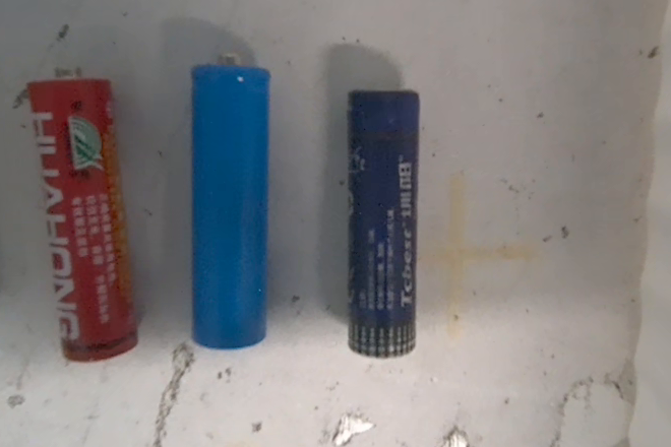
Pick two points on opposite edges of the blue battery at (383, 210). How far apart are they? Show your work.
True size ≈ 4.7 cm
Edge pixels: (383, 90), (383, 357)
Size in pixels = 357 - 90 = 267 px
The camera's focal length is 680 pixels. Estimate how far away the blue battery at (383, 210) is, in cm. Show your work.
Distance = focal length × true size / size in pixels = 680 × 4.7 / 267 = 12.0 cm
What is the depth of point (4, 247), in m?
0.13
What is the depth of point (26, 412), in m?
0.14
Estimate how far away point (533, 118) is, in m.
0.14
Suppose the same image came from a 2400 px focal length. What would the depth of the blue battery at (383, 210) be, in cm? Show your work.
Distance = focal length × true size / size in pixels = 2400 × 4.7 / 267 = 42.2 cm
